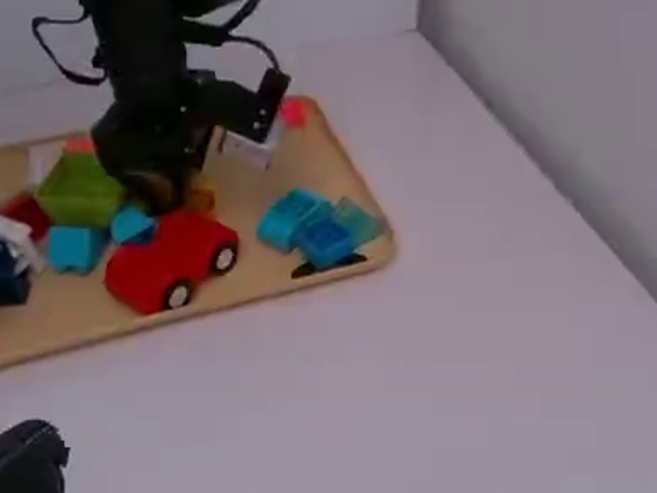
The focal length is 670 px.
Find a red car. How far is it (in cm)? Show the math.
Pixel: (158, 275)
Edge pixels: (119, 299), (225, 226)
Size in the image = √((225 − 119)² + (299 − 226)²) = 129 px
True size ≈ 9.3 cm
Distance = focal length × true size ÷ size in the image = 670 × 9.3 ÷ 129 = 48.3 cm
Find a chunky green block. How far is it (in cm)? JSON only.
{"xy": [78, 193], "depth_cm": 51.9}
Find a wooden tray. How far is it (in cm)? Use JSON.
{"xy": [70, 312], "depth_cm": 48.0}
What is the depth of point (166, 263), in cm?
48.2
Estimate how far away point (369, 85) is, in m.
0.75
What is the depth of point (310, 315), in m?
0.49
